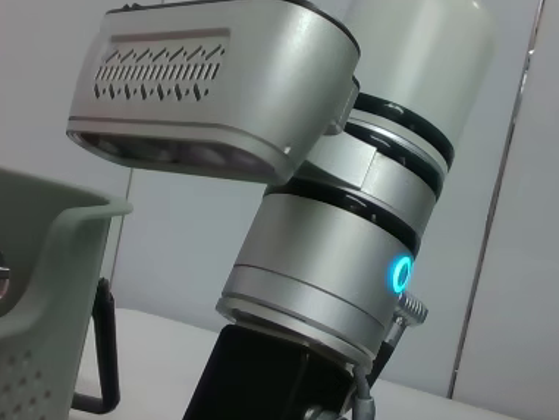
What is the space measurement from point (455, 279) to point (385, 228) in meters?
0.537

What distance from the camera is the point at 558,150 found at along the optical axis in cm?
84.3

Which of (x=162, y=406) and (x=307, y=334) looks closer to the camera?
(x=307, y=334)

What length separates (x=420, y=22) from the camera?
1.210 feet

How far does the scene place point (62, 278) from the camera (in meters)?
0.320

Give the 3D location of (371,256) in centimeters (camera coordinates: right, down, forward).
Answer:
(3.6, 1.8, 34.3)

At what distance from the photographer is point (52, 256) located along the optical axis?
1.021 feet

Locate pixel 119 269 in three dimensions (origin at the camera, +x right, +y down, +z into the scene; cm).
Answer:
(-17.3, 6.4, 96.6)

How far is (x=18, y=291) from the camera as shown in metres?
0.405

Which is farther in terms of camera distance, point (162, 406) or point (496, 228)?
point (496, 228)

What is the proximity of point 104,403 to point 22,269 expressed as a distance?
227 millimetres

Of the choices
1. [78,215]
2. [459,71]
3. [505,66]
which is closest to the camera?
[78,215]

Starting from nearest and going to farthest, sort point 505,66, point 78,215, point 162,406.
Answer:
point 78,215
point 162,406
point 505,66

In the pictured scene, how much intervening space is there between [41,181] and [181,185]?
21.57 inches

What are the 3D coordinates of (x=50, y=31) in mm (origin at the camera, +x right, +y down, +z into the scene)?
(-236, -184, 922)

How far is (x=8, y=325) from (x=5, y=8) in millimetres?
685

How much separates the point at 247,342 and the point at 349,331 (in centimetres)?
4.0

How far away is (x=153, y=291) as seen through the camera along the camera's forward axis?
3.136 feet

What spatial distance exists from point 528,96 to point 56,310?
2.050 feet

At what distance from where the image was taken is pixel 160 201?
0.950 m

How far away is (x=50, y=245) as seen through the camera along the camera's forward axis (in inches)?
12.27

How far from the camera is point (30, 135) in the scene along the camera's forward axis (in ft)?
3.106

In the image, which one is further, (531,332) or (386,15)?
(531,332)
